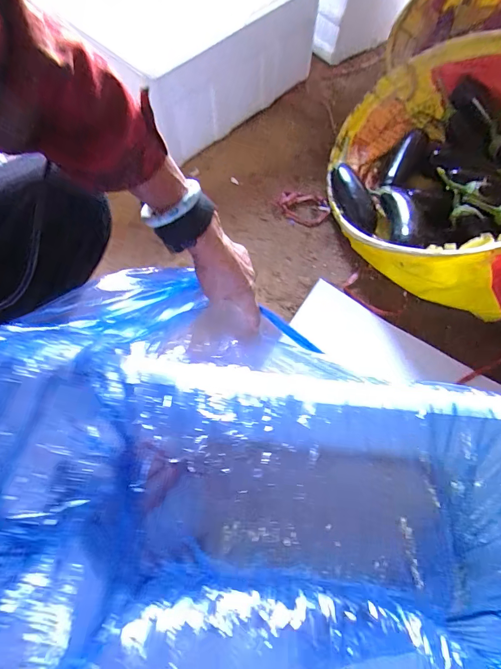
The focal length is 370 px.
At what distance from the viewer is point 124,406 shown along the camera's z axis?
0.874 ft

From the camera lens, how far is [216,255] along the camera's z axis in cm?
39.9

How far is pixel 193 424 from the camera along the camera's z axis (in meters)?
0.263

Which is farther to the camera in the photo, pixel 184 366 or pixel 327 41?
pixel 327 41

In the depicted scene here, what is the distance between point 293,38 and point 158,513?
1.205m

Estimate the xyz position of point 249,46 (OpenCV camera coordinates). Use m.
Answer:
(-0.002, -0.672, 0.857)

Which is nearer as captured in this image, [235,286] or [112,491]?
[112,491]

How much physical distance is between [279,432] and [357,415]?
0.072m

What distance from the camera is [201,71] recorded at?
82.6 centimetres

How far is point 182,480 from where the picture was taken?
0.245 m

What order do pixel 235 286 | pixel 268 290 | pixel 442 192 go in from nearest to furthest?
pixel 235 286
pixel 268 290
pixel 442 192

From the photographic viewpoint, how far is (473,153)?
91.2 cm

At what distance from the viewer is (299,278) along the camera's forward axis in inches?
29.98

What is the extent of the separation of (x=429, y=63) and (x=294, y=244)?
596mm

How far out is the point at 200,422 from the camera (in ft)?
0.868

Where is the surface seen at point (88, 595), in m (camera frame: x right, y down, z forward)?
(-0.097, 0.156, 0.220)

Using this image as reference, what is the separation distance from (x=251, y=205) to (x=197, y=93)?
0.316m

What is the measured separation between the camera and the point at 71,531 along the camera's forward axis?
229 mm

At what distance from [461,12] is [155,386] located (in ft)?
5.198

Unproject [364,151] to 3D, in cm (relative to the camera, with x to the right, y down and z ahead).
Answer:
(29.1, -46.6, 93.5)

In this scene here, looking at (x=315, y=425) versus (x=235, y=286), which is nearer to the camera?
(x=315, y=425)

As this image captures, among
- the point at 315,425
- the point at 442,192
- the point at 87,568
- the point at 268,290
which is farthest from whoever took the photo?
the point at 442,192

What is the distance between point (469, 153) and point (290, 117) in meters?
0.465
